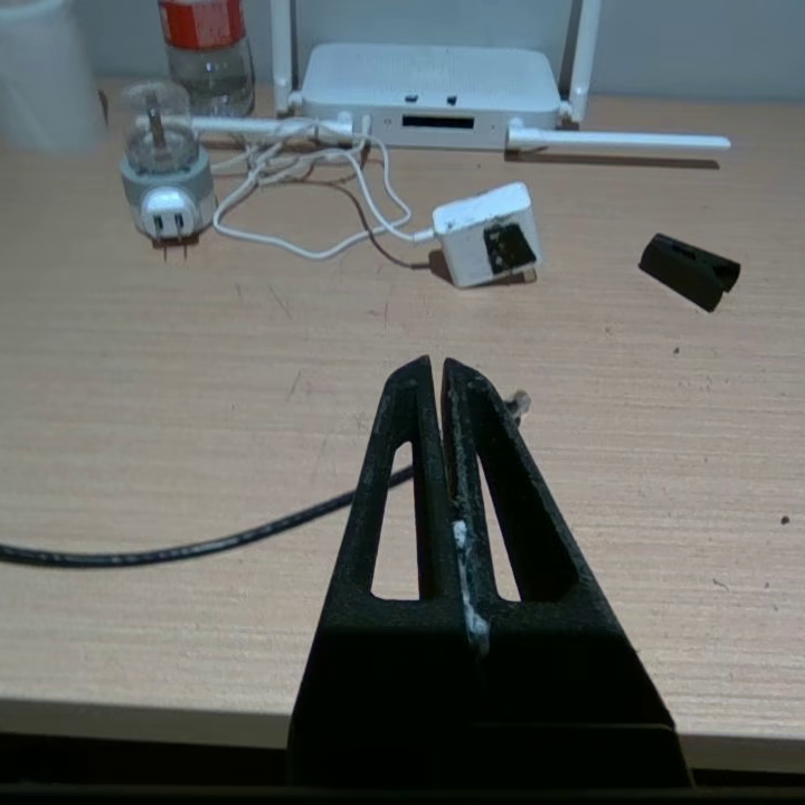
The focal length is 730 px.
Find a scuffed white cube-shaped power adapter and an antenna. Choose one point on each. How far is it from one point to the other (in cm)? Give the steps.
Scuffed white cube-shaped power adapter: pixel (485, 227), depth ~ 43.1 cm
Antenna: pixel (579, 87), depth ~ 59.4 cm
Offset in the image plane ~ 18.7 cm
Depth offset = 59.4 - 43.1 = 16.3 cm
Straight-line distance = sqrt(offset in the image plane**2 + depth offset**2) = sqrt(18.7**2 + 16.3**2) = 24.8 cm
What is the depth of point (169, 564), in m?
0.320
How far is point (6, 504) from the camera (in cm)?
34.2
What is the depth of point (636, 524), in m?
0.343
